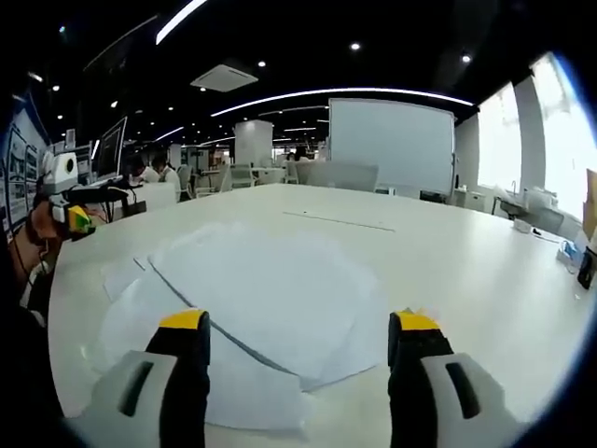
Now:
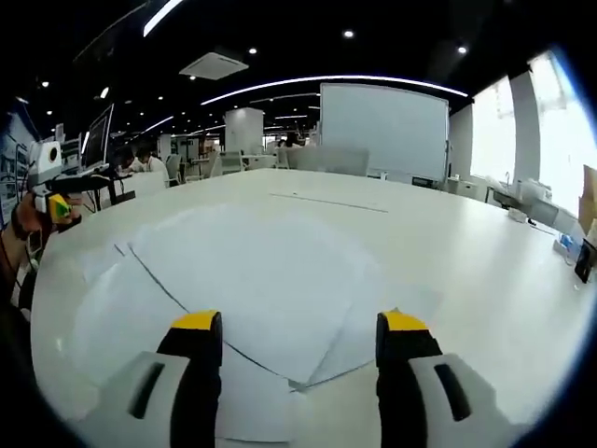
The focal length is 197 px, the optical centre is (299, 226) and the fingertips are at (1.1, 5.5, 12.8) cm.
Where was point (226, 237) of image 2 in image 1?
[241, 256]
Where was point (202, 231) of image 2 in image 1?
[219, 250]
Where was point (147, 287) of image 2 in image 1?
[170, 300]
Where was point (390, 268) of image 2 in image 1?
[393, 285]
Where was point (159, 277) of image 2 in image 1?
[181, 291]
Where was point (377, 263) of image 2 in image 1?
[381, 281]
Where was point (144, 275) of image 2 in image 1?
[166, 289]
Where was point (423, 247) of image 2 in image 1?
[426, 265]
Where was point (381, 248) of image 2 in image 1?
[385, 267]
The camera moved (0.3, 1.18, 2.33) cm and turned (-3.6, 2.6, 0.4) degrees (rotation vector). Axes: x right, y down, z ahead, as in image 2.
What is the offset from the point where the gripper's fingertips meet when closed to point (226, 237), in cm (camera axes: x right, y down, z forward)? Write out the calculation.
Match in image 1: (241, 256)
Lens distortion: small
With the camera's turn undone = (241, 256) rotated by (3.6, -2.6, -0.4) degrees = (232, 244)
Parallax in y = 244 - 237 = 7 px, too small to triangulate
Depth ≈ 25.4 cm
Right of the camera ≈ -9.9 cm
Down from the camera ≈ 1.5 cm
Offset = (right, down, depth) - fingertips = (-9.9, 1.5, 25.4) - (1.1, 5.5, 12.8) = (-11.0, -4.0, 12.6) cm
Would the fingertips close on that exact spot? no
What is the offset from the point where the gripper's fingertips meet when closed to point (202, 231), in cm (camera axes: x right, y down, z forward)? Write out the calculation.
Match in image 1: (219, 250)
Lens distortion: small
With the camera's turn undone = (219, 250) rotated by (3.6, -2.6, -0.4) degrees = (209, 238)
Parallax in x = 209 - 202 = 7 px, too small to triangulate
Depth ≈ 26.8 cm
Right of the camera ≈ -14.3 cm
Down from the camera ≈ 0.8 cm
Offset = (right, down, depth) - fingertips = (-14.3, 0.8, 26.8) - (1.1, 5.5, 12.8) = (-15.4, -4.7, 14.0) cm
Would the fingertips close on that exact spot? no
